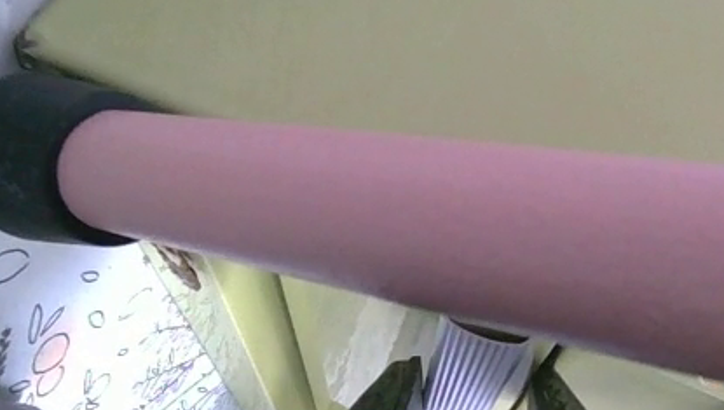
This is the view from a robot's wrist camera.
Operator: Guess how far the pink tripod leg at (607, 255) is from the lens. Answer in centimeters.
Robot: The camera sees the pink tripod leg at (607, 255) at a depth of 6.0 cm.
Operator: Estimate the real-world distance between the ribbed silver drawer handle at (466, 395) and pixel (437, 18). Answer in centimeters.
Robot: As the crow flies, the ribbed silver drawer handle at (466, 395) to pixel (437, 18) is 7.2 cm.
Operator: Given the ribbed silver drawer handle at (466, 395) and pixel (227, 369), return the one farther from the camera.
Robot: Measured from the camera, the farther of the ribbed silver drawer handle at (466, 395) and pixel (227, 369) is pixel (227, 369).
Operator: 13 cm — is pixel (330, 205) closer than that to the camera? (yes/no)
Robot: yes
